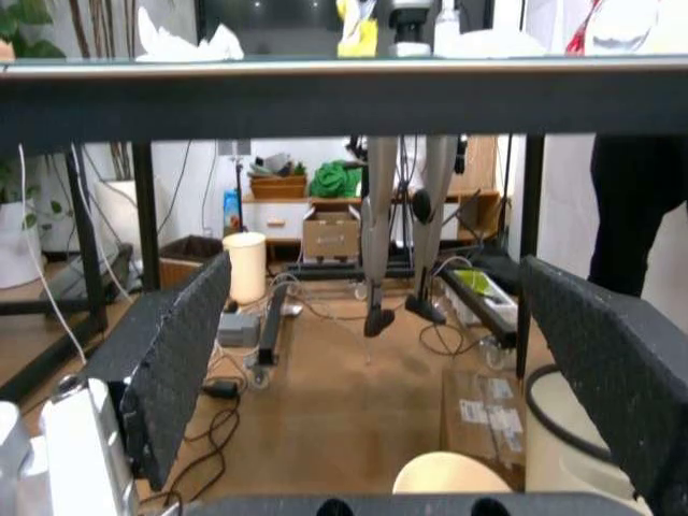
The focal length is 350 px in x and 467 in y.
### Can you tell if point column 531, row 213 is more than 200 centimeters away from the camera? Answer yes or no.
no

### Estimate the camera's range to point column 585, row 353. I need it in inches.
3.8 inches

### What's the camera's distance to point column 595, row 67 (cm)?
27.9 centimeters

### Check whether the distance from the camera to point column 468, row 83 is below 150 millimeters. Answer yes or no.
no

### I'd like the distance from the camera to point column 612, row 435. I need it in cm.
9.6 centimeters

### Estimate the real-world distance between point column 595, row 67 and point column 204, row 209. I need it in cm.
273.8 centimeters

